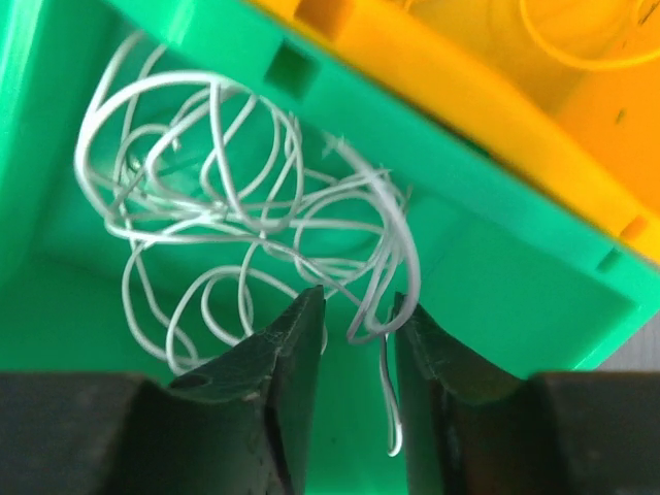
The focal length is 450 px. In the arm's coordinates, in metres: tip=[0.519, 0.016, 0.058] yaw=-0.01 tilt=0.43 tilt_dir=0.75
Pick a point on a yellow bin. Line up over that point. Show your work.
Yellow bin: at (656, 143)
Where the gripper would land: (333, 250)
Error right in the image ≈ 0.093 m
Error up in the image ≈ 0.049 m
Image right, in the arm's axes = (cos(yaw), sin(yaw)) = (cos(-0.01), sin(-0.01)) = (1.000, -0.010)
Image up, in the arm's axes = (-sin(yaw), cos(yaw)) = (0.010, 1.000)
Move = error right · image right + error up · image up = 0.093 · (1.000, -0.010) + 0.049 · (0.010, 1.000) = (0.093, 0.048) m
Goal = tip + move = (0.519, 0.016) + (0.093, 0.048) = (0.612, 0.064) m
Length of the move = √(0.093² + 0.048²) = 0.105 m
Already lined up (within 0.02 m)? 0.105 ≥ 0.02, so no
